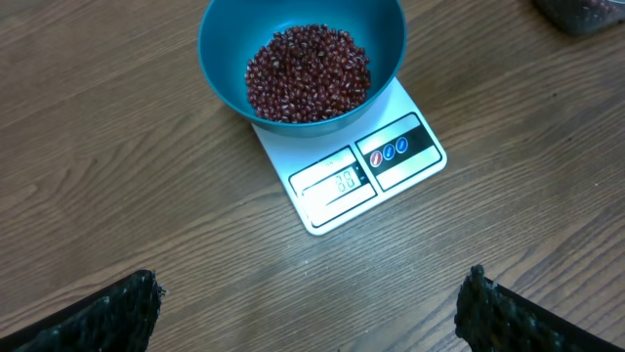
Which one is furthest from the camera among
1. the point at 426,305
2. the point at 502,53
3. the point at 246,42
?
the point at 502,53

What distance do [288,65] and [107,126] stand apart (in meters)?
0.222

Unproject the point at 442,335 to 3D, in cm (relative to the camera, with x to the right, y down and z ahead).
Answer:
(11.2, 13.8, 27.4)

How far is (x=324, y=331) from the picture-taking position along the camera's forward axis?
282mm

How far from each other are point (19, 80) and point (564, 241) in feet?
2.058

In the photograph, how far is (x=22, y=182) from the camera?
345 millimetres

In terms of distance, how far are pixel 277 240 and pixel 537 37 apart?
36.1cm

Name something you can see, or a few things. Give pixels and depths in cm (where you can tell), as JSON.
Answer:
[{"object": "tub", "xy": [576, 12]}, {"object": "scale", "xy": [392, 171], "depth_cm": 30.2}]

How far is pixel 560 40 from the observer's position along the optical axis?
34.8cm

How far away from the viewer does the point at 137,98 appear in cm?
36.6

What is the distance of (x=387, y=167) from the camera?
30.3 centimetres

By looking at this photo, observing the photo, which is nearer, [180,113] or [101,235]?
[101,235]

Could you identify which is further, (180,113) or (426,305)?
(180,113)

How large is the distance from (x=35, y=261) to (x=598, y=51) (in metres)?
0.631

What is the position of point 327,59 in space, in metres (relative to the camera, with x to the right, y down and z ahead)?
(0.013, -0.113, 0.305)

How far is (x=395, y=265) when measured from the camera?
11.54 inches

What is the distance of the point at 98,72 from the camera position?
382mm

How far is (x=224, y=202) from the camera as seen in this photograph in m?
0.322
